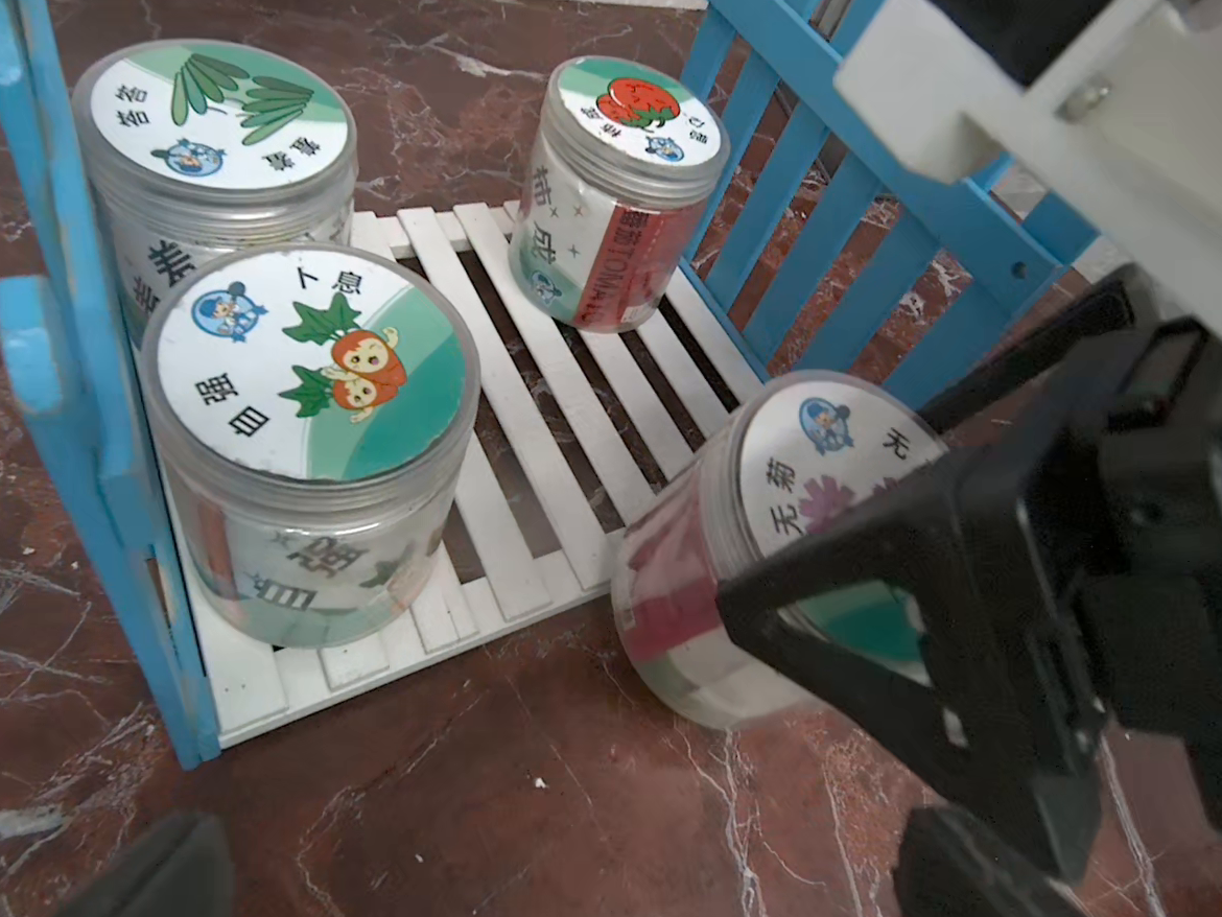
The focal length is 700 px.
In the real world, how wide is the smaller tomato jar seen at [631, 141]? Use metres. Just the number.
0.079
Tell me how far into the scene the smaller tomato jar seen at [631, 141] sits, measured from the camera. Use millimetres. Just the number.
289
